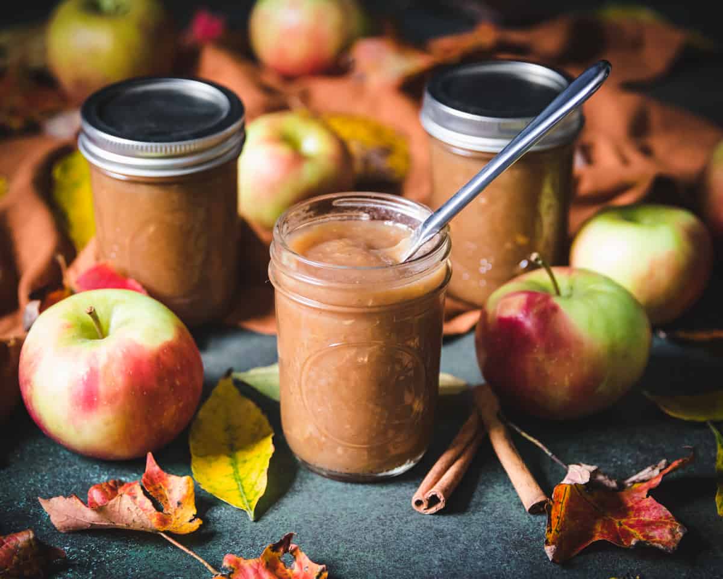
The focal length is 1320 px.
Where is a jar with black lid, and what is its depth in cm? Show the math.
Position in the image: (167, 188)
Edges: (147, 77), (193, 325)
Apparent size = sqrt((193 - 147)^2 + (325 - 77)^2) = 252 px
Physical size: about 11.7 cm
Distance = focal length * physical size / apparent size = 1320 * 11.7 / 252 = 61.3 cm
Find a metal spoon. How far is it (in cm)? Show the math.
Position in the image: (512, 152)
Edges: (399, 261), (608, 63)
Apparent size = sqrt((608 - 399)^2 + (261 - 63)^2) = 288 px
Physical size: about 11.0 cm
Distance = focal length * physical size / apparent size = 1320 * 11.0 / 288 = 50.4 cm
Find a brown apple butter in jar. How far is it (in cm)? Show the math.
Position in the image: (358, 333)
Edges: (353, 195), (362, 479)
Apparent size = sqrt((362 - 353)^2 + (479 - 195)^2) = 284 px
Physical size: about 11.3 cm
Distance = focal length * physical size / apparent size = 1320 * 11.3 / 284 = 52.5 cm
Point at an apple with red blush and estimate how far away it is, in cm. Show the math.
Position in the image: (109, 373)
Edges: (20, 356), (199, 391)
Apparent size = sqrt((199 - 20)^2 + (391 - 356)^2) = 182 px
Physical size: about 7.4 cm
Distance = focal length * physical size / apparent size = 1320 * 7.4 / 182 = 53.7 cm
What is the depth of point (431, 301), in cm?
51.7
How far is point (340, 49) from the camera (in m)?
0.833
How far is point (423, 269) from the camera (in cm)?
50.8
